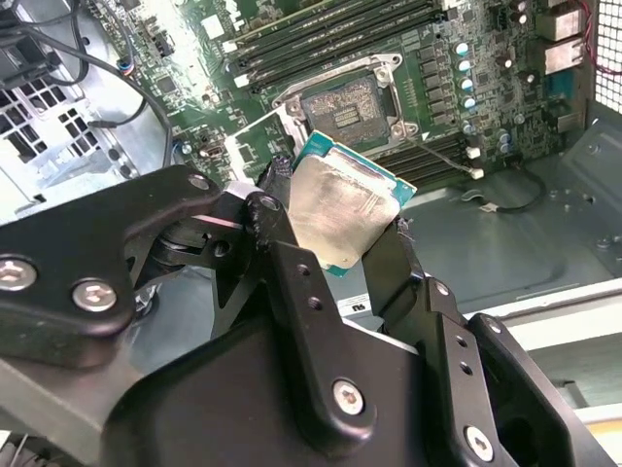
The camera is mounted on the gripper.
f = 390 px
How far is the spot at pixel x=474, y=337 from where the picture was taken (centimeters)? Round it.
10
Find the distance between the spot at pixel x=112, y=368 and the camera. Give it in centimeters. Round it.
6
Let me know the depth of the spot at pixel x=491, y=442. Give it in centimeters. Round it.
7
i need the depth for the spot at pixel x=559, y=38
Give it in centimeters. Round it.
24
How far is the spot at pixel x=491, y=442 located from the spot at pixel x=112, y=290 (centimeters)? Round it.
7
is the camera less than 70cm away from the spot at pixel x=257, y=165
yes
